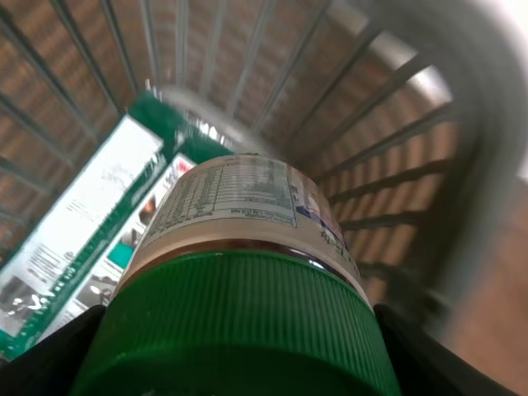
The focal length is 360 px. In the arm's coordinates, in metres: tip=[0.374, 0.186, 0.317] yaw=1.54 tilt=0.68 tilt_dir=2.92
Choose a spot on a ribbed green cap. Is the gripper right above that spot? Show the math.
Ribbed green cap: pixel (234, 322)
Going straight down, the gripper lands at: (232, 324)
Offset right in the picture ≈ -0.004 m
Offset up in the picture ≈ 0.005 m
Picture right, in the arm's axes = (cos(yaw), sin(yaw)) = (cos(1.54), sin(1.54)) = (0.031, 1.000)
Picture up, in the arm's axes = (-sin(yaw), cos(yaw)) = (-1.000, 0.031)
Move = offset right × picture right + offset up × picture up = -0.004 × (0.031, 1.000) + 0.005 × (-1.000, 0.031) = (-0.005, -0.004) m
Target = tip + move = (0.374, 0.186) + (-0.005, -0.004) = (0.369, 0.182) m
Distance to move = √((-0.005)² + (-0.004)²) = 0.006 m
Lined up (within 0.02 m)? 0.006 < 0.02, so yes
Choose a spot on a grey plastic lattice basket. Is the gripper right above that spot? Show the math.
Grey plastic lattice basket: pixel (369, 89)
Going straight down, the gripper lands at: (232, 324)
Offset right in the picture ≈ 0.116 m
Offset up in the picture ≈ 0.143 m
Picture right, in the arm's axes = (cos(yaw), sin(yaw)) = (cos(1.54), sin(1.54)) = (0.031, 1.000)
Picture up, in the arm's axes = (-sin(yaw), cos(yaw)) = (-1.000, 0.031)
Move = offset right × picture right + offset up × picture up = 0.116 × (0.031, 1.000) + 0.143 × (-1.000, 0.031) = (-0.139, 0.120) m
Target = tip + move = (0.374, 0.186) + (-0.139, 0.120) = (0.235, 0.306) m
Distance to move = √((-0.139)² + 0.120²) = 0.184 m
Lined up (within 0.02 m)? 0.184 ≥ 0.02, so no
